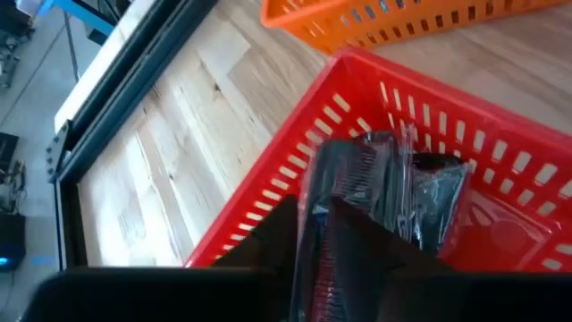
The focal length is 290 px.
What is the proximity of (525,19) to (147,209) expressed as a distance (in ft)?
0.873

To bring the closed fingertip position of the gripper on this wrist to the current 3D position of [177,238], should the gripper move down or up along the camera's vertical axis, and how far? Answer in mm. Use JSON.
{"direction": "down", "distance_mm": 34}

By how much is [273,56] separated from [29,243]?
138.22 inches

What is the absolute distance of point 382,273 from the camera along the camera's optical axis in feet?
0.193

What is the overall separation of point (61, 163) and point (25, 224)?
345.9cm

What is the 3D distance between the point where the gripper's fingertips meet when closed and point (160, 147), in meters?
0.185

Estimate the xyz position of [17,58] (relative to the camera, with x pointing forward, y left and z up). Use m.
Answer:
(4.327, 4.074, 1.589)

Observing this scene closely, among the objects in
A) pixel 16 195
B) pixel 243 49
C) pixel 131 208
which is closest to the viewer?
pixel 243 49

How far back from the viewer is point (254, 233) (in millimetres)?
75

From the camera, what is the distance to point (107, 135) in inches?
12.29

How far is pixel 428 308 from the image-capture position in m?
0.043

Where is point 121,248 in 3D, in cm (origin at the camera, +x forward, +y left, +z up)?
(24.1, 14.0, -7.1)

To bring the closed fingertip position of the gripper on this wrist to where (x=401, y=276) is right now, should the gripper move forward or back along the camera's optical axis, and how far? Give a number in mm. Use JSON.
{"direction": "back", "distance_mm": 55}

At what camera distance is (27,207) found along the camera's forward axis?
278.8cm

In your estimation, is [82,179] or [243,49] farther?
[82,179]

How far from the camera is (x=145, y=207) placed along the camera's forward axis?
0.237 metres

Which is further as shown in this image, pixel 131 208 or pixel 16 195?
pixel 16 195

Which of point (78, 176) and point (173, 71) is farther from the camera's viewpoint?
point (78, 176)

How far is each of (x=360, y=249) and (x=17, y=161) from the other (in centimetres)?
437.6

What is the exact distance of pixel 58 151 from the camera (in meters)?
0.351

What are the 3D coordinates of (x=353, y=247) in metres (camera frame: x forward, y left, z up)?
(0.075, -0.017, -0.021)

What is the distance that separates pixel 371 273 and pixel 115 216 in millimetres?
261

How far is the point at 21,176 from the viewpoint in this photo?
118.71 inches

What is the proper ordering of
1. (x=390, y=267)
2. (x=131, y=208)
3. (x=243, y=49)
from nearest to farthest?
1. (x=390, y=267)
2. (x=243, y=49)
3. (x=131, y=208)

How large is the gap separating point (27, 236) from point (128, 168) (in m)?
3.446

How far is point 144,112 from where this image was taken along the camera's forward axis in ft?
0.915

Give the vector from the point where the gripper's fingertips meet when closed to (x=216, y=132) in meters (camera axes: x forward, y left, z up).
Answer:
(0.105, 0.063, 0.042)
